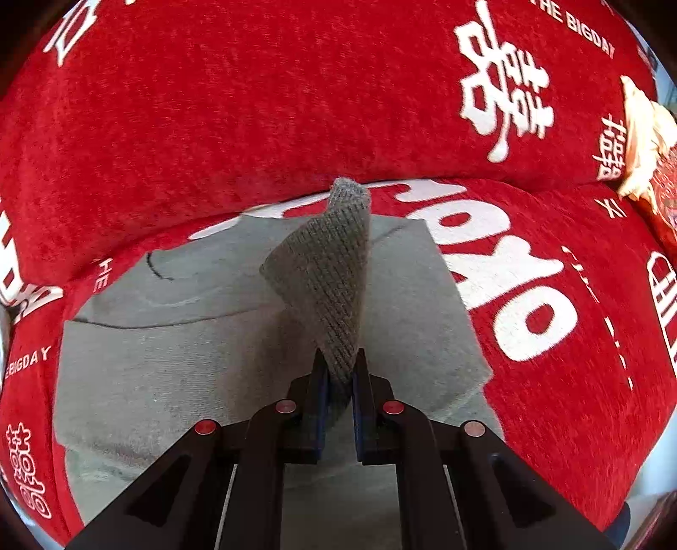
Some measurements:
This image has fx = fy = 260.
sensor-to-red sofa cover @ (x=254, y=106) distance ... 162 millimeters
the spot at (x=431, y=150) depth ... 232 millimeters
